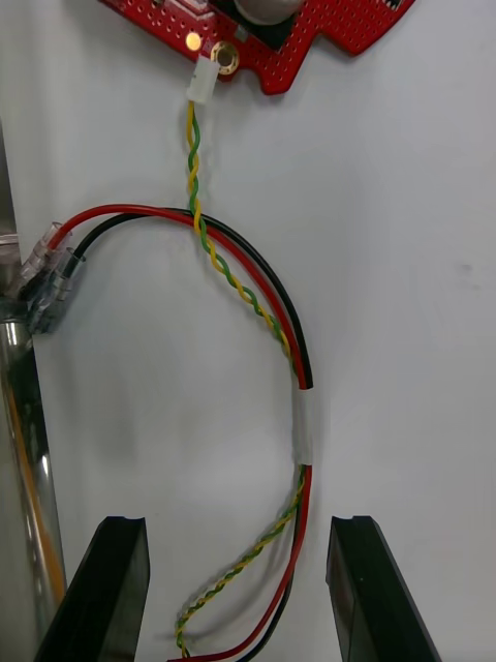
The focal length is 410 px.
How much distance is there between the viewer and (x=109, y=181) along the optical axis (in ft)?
0.308

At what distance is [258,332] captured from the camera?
10.7 centimetres

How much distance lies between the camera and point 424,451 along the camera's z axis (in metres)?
0.122

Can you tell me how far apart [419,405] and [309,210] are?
2.52 inches

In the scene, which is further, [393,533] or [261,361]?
[393,533]

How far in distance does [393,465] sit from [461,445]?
21 millimetres

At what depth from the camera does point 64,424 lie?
11.2 cm

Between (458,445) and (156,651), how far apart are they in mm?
123

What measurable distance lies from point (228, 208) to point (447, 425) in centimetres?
8.9

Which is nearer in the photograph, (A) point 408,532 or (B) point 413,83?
(B) point 413,83

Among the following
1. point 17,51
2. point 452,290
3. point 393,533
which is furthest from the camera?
point 393,533

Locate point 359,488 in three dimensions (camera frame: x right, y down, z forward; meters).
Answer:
(0.037, 0.048, 0.124)

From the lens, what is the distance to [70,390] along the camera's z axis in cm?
10.9

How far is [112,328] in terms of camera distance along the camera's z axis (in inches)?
4.12

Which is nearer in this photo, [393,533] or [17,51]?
[17,51]

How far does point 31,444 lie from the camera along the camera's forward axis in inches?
4.33

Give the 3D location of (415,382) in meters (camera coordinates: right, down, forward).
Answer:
(0.050, 0.015, 0.115)

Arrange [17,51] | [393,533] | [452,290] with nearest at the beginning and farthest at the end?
[17,51] → [452,290] → [393,533]

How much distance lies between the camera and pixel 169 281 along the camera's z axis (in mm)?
102

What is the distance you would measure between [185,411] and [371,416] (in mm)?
53

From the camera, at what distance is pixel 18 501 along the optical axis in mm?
112

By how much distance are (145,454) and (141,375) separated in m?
0.024

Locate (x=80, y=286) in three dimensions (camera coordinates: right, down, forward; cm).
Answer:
(-3.9, -1.1, 10.1)
